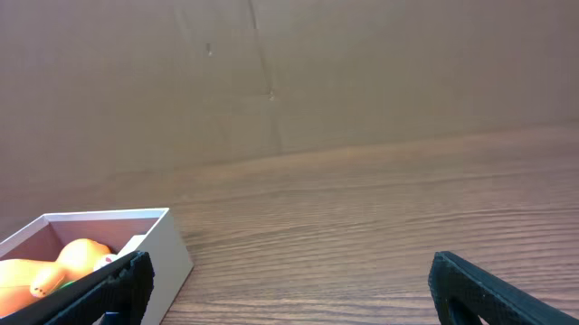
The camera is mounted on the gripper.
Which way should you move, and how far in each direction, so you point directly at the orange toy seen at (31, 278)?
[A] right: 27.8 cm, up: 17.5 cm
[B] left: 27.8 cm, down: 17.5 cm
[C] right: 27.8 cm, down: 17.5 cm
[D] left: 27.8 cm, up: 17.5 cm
B
